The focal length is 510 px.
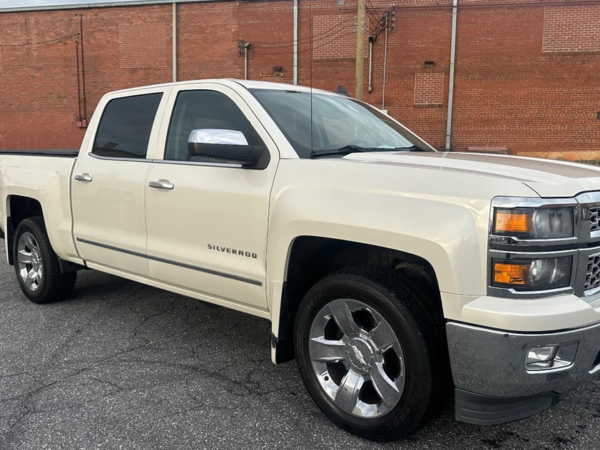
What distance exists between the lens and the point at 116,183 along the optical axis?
12.7 ft

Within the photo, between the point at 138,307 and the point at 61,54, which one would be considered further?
the point at 61,54

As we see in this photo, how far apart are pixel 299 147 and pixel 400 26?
51.1ft

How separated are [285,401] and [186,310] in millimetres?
1910

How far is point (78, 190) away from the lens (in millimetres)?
4241

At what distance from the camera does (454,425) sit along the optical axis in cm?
275

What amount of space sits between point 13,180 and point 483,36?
15309 millimetres

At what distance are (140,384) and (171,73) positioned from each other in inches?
687

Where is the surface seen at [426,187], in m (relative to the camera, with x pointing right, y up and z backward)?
(0.57, 0.17, -2.27)

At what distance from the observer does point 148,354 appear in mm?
3712

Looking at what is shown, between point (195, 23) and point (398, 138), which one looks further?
point (195, 23)

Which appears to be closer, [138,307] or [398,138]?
[398,138]

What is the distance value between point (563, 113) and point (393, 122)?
47.5ft

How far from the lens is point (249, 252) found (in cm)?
300

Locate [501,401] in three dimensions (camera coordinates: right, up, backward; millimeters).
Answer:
(857, -750, -2150)

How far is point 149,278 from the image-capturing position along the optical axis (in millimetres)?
3790

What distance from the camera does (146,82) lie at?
767 inches

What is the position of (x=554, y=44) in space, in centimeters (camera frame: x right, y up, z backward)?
(807, 572, -1574)

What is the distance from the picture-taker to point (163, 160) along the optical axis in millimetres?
3603

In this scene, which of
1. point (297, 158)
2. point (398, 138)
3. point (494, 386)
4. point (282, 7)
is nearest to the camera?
point (494, 386)

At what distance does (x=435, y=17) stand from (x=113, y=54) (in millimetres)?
11902

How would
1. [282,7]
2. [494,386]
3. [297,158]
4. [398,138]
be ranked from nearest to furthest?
[494,386] → [297,158] → [398,138] → [282,7]

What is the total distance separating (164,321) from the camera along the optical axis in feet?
14.4
